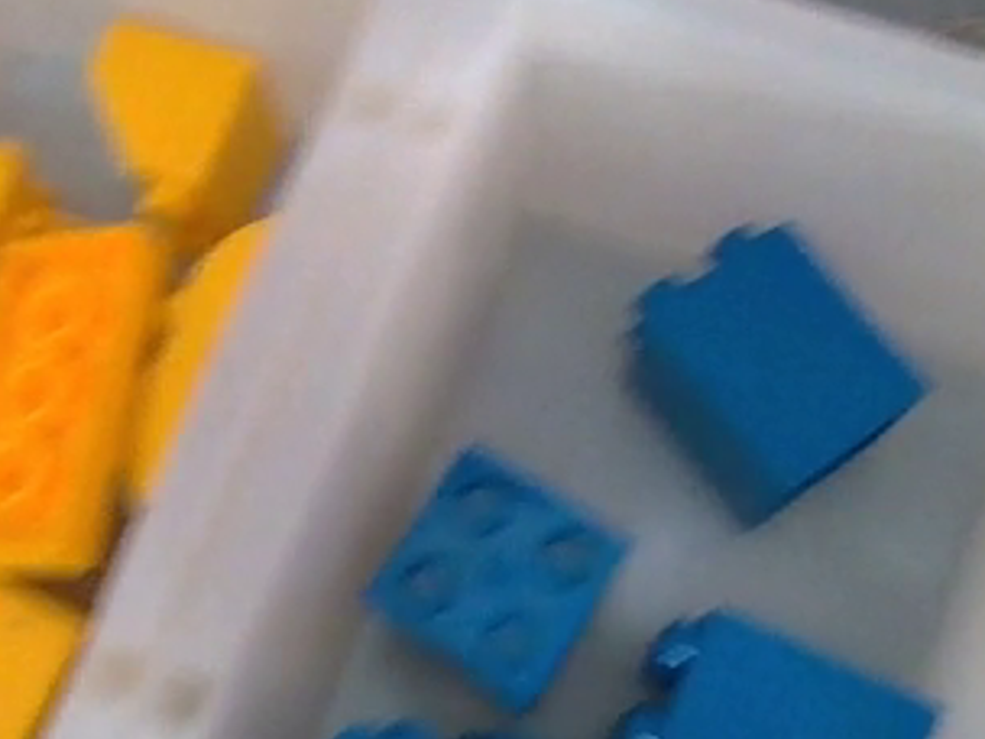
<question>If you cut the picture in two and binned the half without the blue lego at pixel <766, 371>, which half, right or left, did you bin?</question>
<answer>Left</answer>
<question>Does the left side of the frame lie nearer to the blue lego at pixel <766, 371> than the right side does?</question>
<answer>No</answer>
